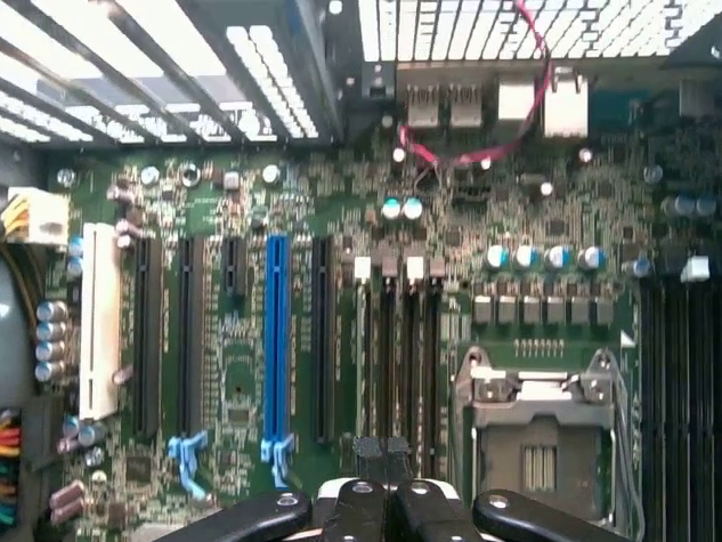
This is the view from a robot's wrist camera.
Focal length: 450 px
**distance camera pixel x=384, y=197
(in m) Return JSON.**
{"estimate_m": 0.205}

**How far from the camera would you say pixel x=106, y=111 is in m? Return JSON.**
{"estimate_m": 0.172}

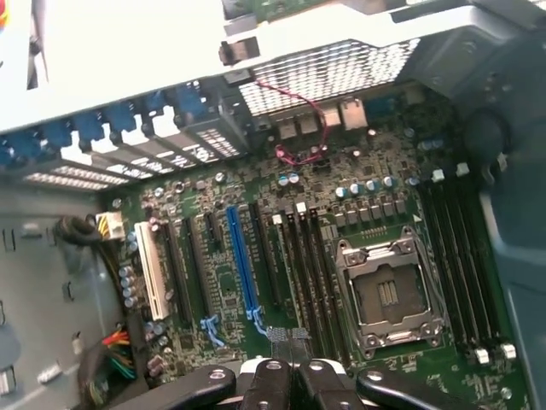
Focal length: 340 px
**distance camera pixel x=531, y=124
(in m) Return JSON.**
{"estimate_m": 0.208}

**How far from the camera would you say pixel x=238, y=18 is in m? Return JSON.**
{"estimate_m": 0.287}

